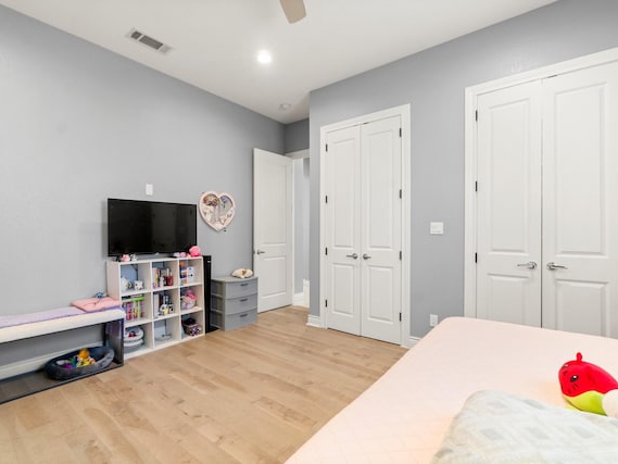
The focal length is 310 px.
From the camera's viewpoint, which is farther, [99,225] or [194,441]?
[99,225]

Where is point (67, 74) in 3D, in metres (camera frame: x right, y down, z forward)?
(-2.16, -1.41, 2.66)

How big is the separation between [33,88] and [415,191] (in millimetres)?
3508

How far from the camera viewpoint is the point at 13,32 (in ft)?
7.76

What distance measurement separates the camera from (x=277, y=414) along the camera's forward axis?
1953mm

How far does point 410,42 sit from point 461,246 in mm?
1954

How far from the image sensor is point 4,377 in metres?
2.31

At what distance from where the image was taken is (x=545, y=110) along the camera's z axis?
2.52 metres

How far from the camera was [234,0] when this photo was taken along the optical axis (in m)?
2.33

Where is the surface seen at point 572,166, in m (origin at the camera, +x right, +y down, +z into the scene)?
(1.98, -0.49, 2.43)

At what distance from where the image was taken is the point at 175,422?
1851mm

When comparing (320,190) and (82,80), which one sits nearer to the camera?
(82,80)

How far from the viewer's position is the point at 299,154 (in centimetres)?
496

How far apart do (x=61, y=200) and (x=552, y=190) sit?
4054mm

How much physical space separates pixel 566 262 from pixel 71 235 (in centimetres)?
409

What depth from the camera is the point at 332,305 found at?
12.1ft

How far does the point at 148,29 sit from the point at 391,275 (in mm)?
3249

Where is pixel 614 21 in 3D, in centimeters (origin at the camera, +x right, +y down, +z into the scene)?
(216, -150, 231)

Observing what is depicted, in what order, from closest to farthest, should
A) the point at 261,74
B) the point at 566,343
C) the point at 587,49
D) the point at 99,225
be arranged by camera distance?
the point at 566,343, the point at 587,49, the point at 99,225, the point at 261,74

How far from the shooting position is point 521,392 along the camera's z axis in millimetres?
1079

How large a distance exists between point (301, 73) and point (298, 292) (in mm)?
3526

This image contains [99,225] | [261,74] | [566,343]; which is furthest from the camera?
[261,74]

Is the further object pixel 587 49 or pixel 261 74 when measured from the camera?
pixel 261 74
